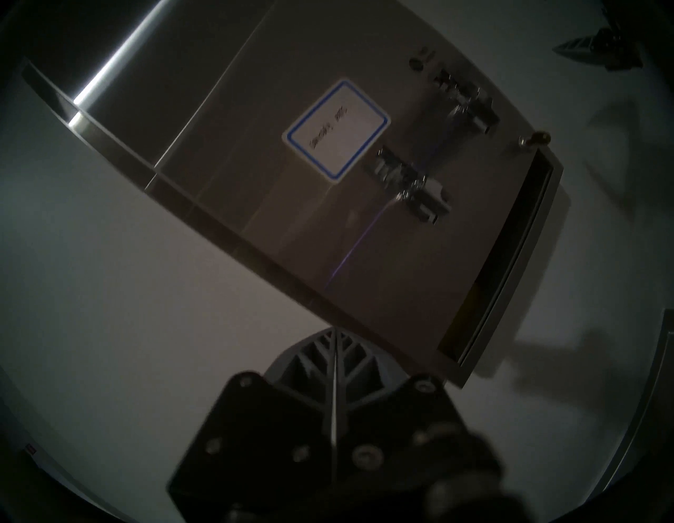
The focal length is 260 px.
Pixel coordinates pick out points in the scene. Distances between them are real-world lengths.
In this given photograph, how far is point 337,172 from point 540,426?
18.62 inches

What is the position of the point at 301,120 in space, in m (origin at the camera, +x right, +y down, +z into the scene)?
(-0.028, -0.116, 0.202)

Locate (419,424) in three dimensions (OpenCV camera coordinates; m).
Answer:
(0.022, 0.042, 0.062)

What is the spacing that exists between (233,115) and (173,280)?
161 mm

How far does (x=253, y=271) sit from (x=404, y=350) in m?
0.147

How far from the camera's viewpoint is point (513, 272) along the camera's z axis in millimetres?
253

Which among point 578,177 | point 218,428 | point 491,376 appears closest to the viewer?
point 218,428

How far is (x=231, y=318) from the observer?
9.69 inches

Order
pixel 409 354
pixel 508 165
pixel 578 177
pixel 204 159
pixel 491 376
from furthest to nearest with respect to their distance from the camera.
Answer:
pixel 578 177 > pixel 491 376 > pixel 508 165 > pixel 409 354 > pixel 204 159

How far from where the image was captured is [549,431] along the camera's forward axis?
1.089 feet

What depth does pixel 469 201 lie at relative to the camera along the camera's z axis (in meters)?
0.243

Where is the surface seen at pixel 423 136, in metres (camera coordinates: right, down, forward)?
(0.082, -0.118, 0.230)

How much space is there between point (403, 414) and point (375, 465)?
18 millimetres

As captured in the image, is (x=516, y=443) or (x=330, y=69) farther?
(x=516, y=443)

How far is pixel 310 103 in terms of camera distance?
203mm

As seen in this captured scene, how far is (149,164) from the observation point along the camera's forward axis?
17.7 centimetres

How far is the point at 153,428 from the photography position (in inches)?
8.77

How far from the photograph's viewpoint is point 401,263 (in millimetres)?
226

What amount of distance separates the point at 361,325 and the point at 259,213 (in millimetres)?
127

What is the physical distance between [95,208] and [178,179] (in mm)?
131

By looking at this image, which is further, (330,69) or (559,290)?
(559,290)

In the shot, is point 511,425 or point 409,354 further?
point 511,425

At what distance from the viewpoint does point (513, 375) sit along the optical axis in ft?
1.029
